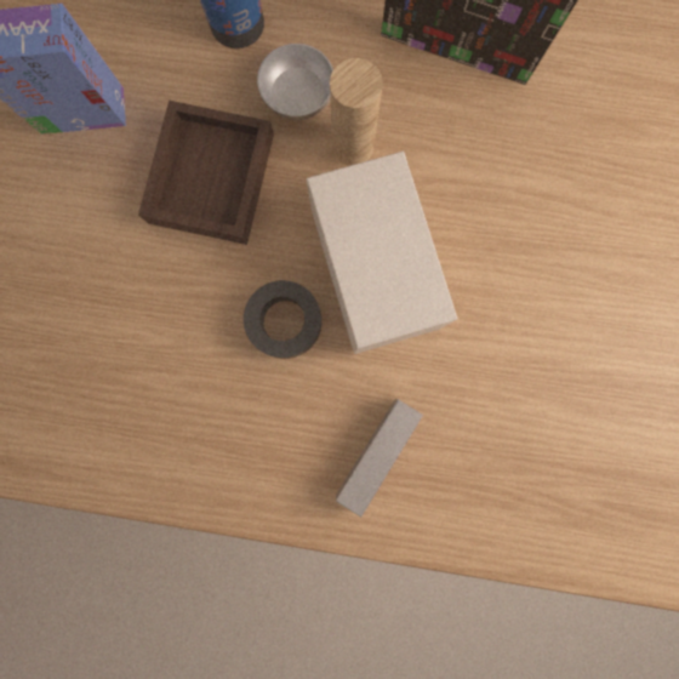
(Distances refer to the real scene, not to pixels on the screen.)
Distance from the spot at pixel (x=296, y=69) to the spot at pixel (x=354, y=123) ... 4.2 inches
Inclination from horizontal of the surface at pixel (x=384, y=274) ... 0 deg
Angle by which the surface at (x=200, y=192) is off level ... 0 deg
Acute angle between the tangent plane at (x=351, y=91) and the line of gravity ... 90 deg
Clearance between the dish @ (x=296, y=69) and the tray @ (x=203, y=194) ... 0.4 inches
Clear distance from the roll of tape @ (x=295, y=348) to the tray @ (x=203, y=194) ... 1.5 inches
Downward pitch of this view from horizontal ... 84 deg
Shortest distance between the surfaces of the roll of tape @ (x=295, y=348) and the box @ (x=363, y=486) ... 2.8 inches
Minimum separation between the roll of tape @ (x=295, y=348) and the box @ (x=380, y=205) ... 0.6 inches
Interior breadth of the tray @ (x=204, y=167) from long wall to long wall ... 2.5 inches
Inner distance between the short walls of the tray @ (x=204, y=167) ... 3.0 inches
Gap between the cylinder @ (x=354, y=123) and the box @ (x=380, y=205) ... 1.0 inches
